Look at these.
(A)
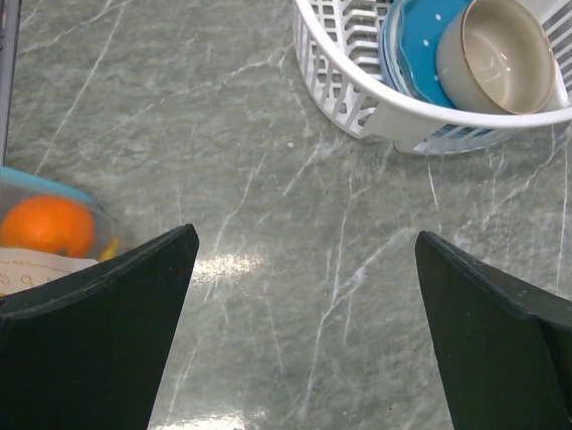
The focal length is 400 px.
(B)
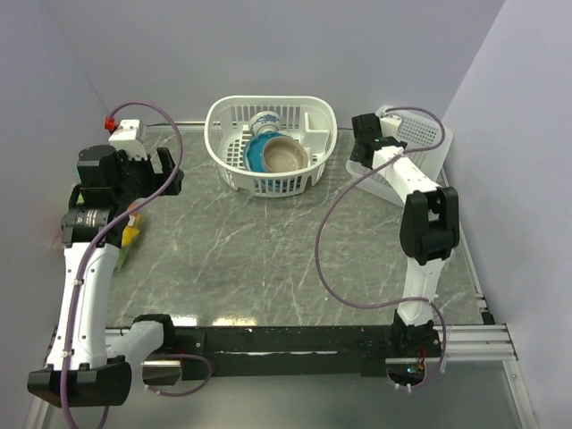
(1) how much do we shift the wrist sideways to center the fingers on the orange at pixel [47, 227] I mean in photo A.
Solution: Left 243 mm.
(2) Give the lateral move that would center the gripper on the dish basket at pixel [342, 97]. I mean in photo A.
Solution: Right 26 mm.
